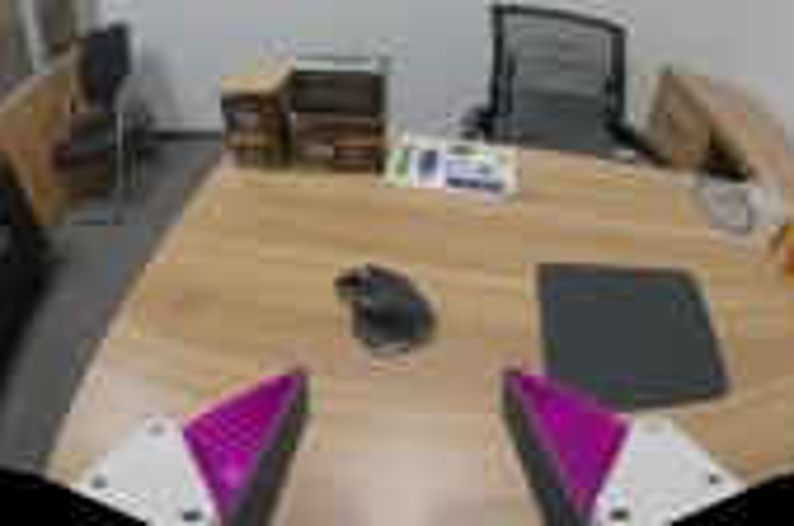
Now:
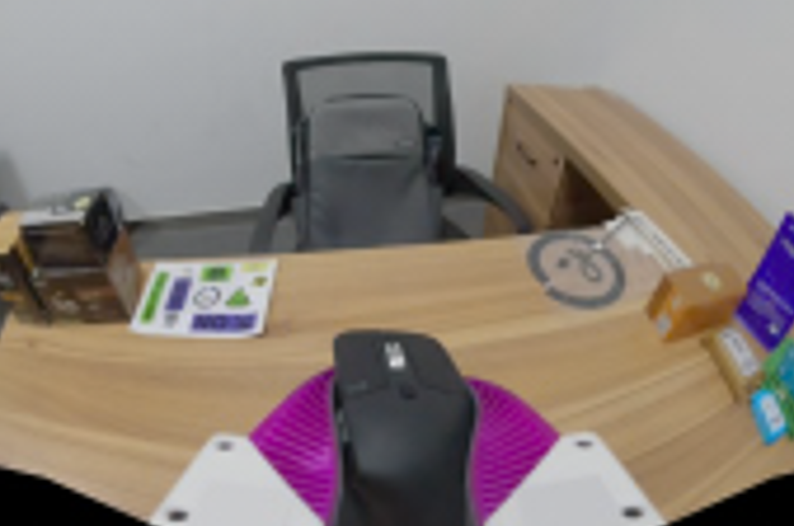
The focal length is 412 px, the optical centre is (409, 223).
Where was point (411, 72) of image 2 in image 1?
[595, 36]
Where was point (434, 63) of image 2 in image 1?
[614, 32]
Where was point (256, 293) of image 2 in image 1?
[500, 169]
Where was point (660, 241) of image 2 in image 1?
[778, 206]
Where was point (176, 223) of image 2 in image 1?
hidden
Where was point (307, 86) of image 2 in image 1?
[512, 28]
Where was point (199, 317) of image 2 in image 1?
[452, 178]
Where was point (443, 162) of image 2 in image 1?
[616, 115]
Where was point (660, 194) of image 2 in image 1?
[779, 176]
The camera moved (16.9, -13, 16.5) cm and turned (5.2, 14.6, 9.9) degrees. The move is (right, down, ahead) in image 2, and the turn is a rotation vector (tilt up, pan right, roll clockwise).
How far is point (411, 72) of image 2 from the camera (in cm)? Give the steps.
In image 1: (595, 36)
Lens distortion: too large to triangulate
Depth by eye ≈ 101.3 cm
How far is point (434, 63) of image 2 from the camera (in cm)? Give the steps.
In image 1: (614, 32)
Lens distortion: too large to triangulate
Depth by eye ≈ 102.5 cm
